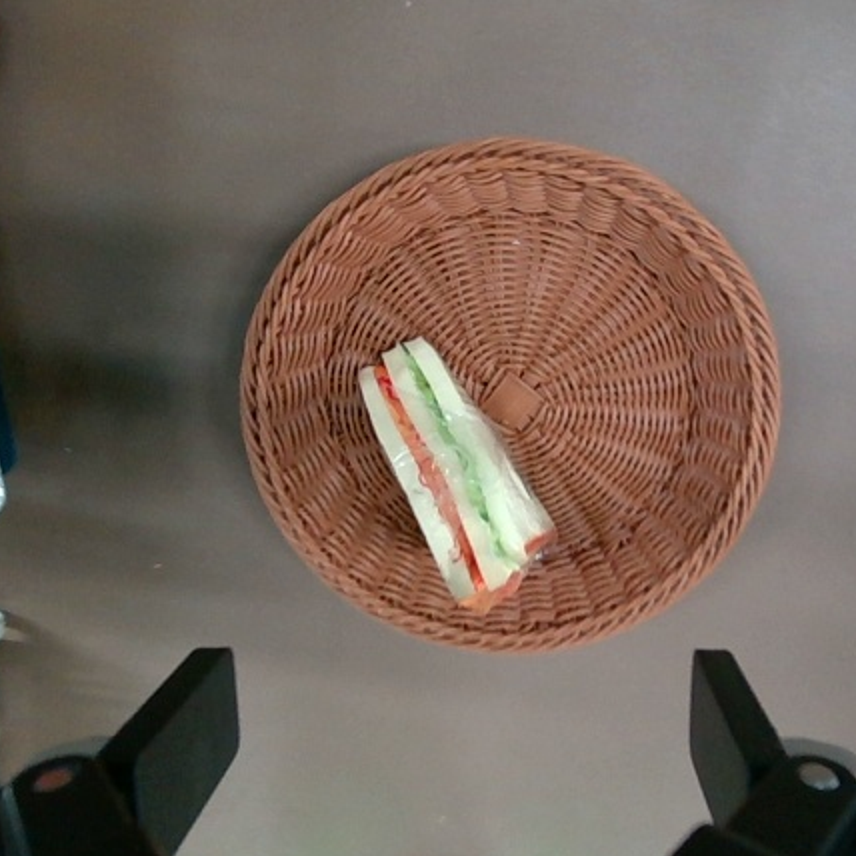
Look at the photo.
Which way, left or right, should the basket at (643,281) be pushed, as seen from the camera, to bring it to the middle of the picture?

left

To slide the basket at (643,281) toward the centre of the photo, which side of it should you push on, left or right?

right

